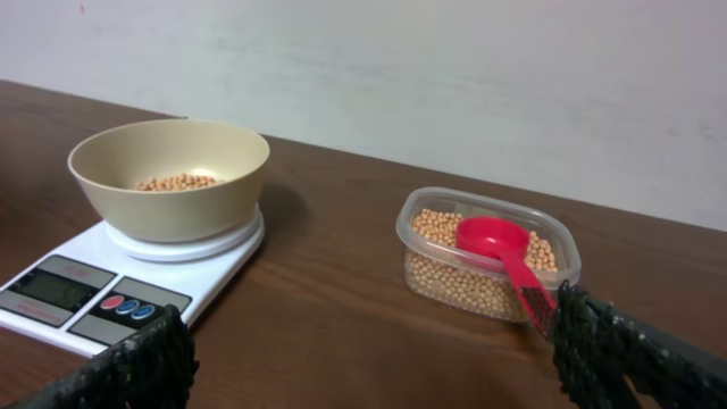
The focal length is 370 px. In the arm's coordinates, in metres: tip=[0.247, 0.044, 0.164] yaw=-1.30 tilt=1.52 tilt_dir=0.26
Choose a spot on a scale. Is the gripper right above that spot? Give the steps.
Scale: pixel (97, 289)
Going straight down, the gripper lands: below the picture
Error right in the picture ≈ -0.192 m
Error up in the picture ≈ 0.157 m
Picture right, in the arm's axes = (cos(yaw), sin(yaw)) = (cos(-1.30), sin(-1.30)) = (0.267, -0.964)
Picture up, in the arm's axes = (-sin(yaw), cos(yaw)) = (0.964, 0.267)
Move = error right × picture right + error up × picture up = -0.192 × (0.267, -0.964) + 0.157 × (0.964, 0.267) = (0.100, 0.227) m
Goal = tip + move = (0.247, 0.044) + (0.100, 0.227) = (0.347, 0.271) m
Distance to move = √(0.100² + 0.227²) = 0.248 m
Lined up (within 0.02 m)? 0.248 ≥ 0.02, so no
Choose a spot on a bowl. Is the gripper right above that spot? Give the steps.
Bowl: pixel (142, 151)
Going straight down, the gripper lands: below the picture
Error right in the picture ≈ -0.220 m
Error up in the picture ≈ 0.297 m
Picture right, in the arm's axes = (cos(yaw), sin(yaw)) = (cos(-1.30), sin(-1.30)) = (0.267, -0.964)
Picture up, in the arm's axes = (-sin(yaw), cos(yaw)) = (0.964, 0.267)
Move = error right × picture right + error up × picture up = -0.220 × (0.267, -0.964) + 0.297 × (0.964, 0.267) = (0.228, 0.291) m
Goal = tip + move = (0.247, 0.044) + (0.228, 0.291) = (0.475, 0.335) m
Distance to move = √(0.228² + 0.291²) = 0.370 m
Lined up (within 0.02 m)? 0.370 ≥ 0.02, so no
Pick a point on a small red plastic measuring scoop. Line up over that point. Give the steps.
Small red plastic measuring scoop: pixel (491, 236)
Going straight down, the gripper lands: below the picture
Error right in the picture ≈ 0.135 m
Error up in the picture ≈ 0.222 m
Picture right, in the arm's axes = (cos(yaw), sin(yaw)) = (cos(-1.30), sin(-1.30)) = (0.267, -0.964)
Picture up, in the arm's axes = (-sin(yaw), cos(yaw)) = (0.964, 0.267)
Move = error right × picture right + error up × picture up = 0.135 × (0.267, -0.964) + 0.222 × (0.964, 0.267) = (0.250, -0.071) m
Goal = tip + move = (0.247, 0.044) + (0.250, -0.071) = (0.497, -0.027) m
Distance to move = √(0.250² + (-0.071)²) = 0.260 m
Lined up before moving (within 0.02 m)? 0.260 ≥ 0.02, so no
